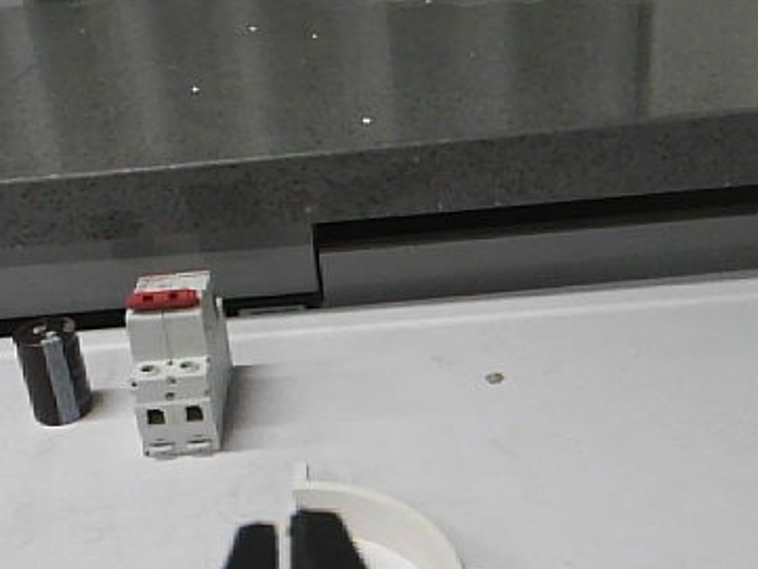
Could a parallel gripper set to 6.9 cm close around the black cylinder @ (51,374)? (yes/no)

Yes.

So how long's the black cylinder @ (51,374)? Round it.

Around 5 cm.

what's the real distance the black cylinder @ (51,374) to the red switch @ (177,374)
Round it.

Around 8 cm.

